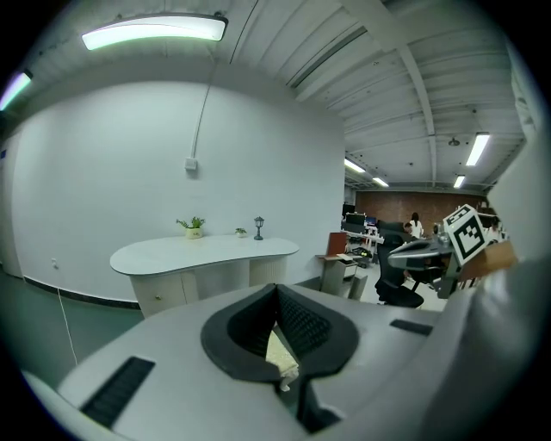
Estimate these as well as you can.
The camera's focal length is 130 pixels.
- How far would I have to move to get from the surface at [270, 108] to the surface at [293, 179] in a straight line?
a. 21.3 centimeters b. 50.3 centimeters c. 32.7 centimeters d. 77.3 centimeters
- d
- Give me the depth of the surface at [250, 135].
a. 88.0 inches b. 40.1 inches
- b
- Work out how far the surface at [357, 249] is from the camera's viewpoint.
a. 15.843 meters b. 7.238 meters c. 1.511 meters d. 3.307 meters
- d
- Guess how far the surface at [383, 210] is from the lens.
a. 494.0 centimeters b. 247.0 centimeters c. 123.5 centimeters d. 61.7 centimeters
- a
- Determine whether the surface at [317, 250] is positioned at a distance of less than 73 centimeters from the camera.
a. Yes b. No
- b
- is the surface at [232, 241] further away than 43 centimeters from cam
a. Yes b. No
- a
